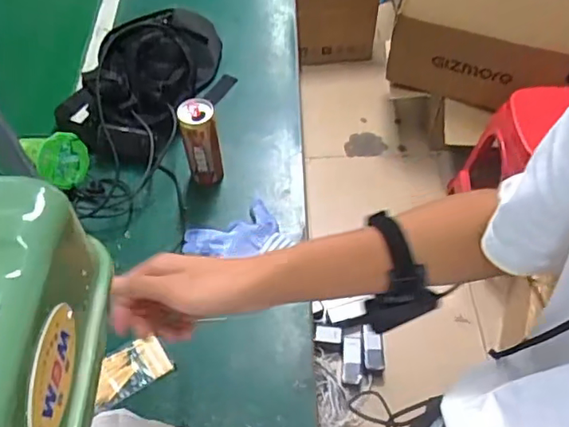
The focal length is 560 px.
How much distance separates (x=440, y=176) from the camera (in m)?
2.042

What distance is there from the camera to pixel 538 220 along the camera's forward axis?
0.388m

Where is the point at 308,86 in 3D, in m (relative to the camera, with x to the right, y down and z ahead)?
(0.091, -0.493, 2.151)

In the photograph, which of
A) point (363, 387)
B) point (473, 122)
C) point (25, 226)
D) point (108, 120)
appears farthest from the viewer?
point (473, 122)

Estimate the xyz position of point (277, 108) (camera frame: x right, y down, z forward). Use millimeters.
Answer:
(-13, -199, 1056)

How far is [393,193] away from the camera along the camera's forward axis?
2020mm

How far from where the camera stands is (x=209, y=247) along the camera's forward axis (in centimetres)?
85.2

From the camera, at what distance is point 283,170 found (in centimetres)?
96.1

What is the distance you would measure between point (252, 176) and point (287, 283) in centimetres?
48.7

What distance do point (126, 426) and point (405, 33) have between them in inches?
57.66

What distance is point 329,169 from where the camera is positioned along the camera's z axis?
2000 mm

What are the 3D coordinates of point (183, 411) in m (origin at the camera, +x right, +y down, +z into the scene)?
(-0.131, 0.257, 0.721)

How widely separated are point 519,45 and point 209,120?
1182mm

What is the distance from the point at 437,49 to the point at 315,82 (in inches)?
23.96

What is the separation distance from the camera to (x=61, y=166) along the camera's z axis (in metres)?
0.876

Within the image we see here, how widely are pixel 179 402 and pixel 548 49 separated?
145.0 centimetres

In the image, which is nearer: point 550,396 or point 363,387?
point 550,396

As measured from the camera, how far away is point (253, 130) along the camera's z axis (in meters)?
1.009

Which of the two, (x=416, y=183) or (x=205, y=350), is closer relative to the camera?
(x=205, y=350)

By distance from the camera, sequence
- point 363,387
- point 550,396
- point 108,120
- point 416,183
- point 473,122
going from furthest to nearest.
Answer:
point 416,183 > point 473,122 > point 363,387 > point 108,120 > point 550,396

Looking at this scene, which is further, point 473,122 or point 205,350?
point 473,122

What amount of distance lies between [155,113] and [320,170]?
1.073 meters

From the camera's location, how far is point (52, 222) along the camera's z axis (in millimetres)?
203
